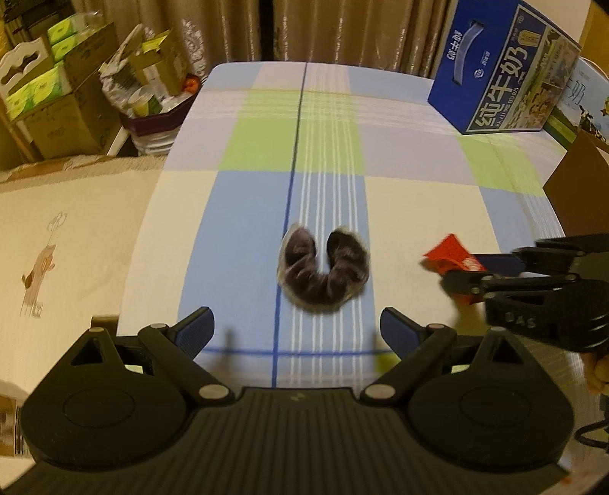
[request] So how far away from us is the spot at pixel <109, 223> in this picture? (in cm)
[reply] 56.8 cm
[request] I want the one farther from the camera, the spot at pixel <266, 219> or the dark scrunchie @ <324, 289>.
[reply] the spot at pixel <266, 219>
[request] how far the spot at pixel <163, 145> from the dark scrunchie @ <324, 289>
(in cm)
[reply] 82.6 cm
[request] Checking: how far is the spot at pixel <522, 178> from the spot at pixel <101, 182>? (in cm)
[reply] 92.5 cm
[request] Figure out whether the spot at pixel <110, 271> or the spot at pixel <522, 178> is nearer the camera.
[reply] the spot at pixel <522, 178>
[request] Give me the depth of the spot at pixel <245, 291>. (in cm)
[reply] 20.7 cm
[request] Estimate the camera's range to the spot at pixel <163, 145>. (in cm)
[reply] 79.3 cm
